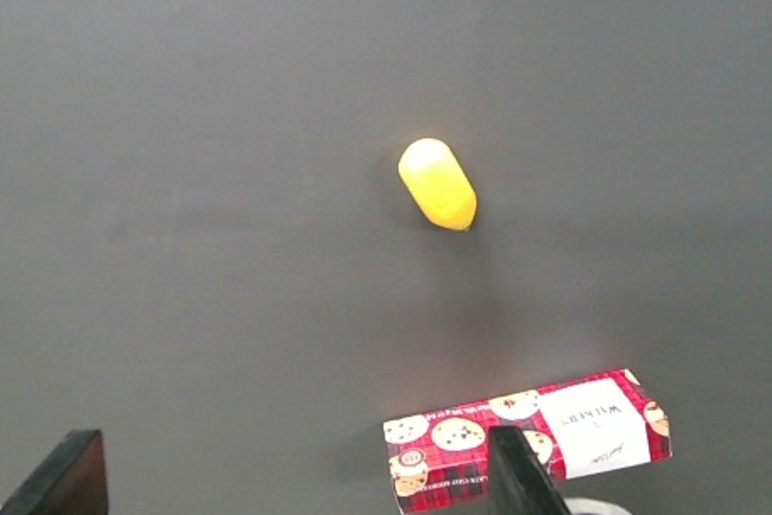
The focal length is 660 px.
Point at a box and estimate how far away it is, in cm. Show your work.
Pixel: (588, 426)
Endpoints: (390, 468), (661, 410)
Size in pixels = √((661 − 390)² + (468 − 410)²) = 277 px
True size ≈ 26.2 cm
Depth = focal length × true size ÷ size in pixels = 660 × 26.2 ÷ 277 = 62.4 cm
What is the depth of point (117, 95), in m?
0.559
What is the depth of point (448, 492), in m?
0.607
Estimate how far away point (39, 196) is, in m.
0.578
